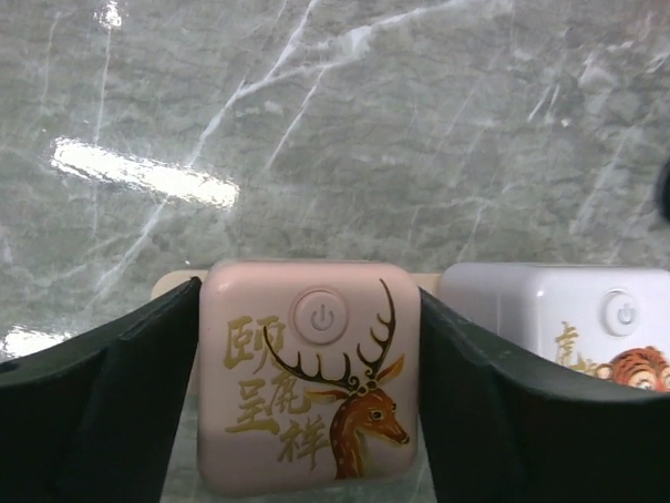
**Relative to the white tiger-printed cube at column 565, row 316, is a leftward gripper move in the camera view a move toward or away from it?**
away from

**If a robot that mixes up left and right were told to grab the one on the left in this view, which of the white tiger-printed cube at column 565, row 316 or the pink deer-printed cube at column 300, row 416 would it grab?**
the white tiger-printed cube

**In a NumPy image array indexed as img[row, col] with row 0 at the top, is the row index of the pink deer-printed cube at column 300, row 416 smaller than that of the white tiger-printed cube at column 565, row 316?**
no

